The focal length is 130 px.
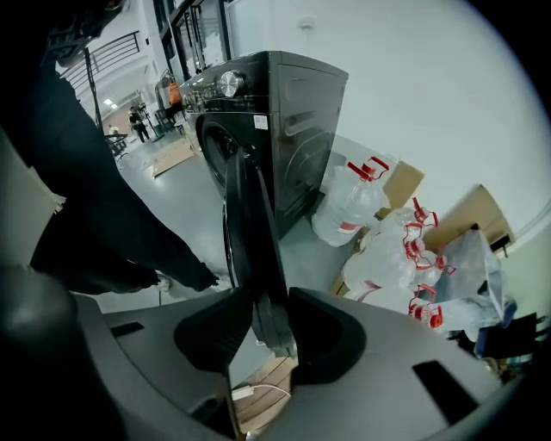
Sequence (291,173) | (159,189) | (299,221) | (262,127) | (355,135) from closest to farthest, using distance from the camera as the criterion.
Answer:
1. (262,127)
2. (291,173)
3. (355,135)
4. (299,221)
5. (159,189)

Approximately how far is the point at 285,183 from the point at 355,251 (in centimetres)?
68.0

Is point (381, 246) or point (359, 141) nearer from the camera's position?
point (381, 246)

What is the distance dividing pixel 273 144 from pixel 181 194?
1215 mm

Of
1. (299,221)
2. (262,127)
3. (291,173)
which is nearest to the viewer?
(262,127)

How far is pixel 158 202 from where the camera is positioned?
106.5 centimetres

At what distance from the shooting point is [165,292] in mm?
666

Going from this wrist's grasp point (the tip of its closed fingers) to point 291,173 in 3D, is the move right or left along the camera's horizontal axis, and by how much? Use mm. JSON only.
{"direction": "right", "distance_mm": 71}

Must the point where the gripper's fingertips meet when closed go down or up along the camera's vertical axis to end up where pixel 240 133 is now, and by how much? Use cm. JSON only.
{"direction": "up", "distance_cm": 29.9}

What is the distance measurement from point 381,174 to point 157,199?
180.6 cm

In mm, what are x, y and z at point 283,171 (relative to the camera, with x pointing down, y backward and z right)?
(-161, -386, 33)

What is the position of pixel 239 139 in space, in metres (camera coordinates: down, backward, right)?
(-0.242, -0.327, -0.095)

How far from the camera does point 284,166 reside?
14.68 inches

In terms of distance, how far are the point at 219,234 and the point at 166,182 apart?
3.496ft

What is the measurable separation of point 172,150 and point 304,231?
238.1 cm

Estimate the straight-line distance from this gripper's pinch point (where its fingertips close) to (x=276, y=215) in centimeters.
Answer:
44.5

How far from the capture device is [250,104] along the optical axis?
220 mm

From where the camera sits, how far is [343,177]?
510 mm

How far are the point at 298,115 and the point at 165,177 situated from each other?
5.573 ft

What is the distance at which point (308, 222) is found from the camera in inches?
34.01

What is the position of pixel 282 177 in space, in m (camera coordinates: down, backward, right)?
(-0.149, -0.399, 0.032)

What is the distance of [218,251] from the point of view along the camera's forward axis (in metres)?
0.815

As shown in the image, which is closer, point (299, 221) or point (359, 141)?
point (359, 141)

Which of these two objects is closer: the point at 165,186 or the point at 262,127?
the point at 262,127

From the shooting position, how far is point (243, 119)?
0.263m

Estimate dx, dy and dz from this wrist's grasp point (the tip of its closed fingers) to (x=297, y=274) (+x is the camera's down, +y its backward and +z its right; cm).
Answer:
(24.3, -61.6, 15.0)

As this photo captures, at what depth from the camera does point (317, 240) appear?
80.2 centimetres
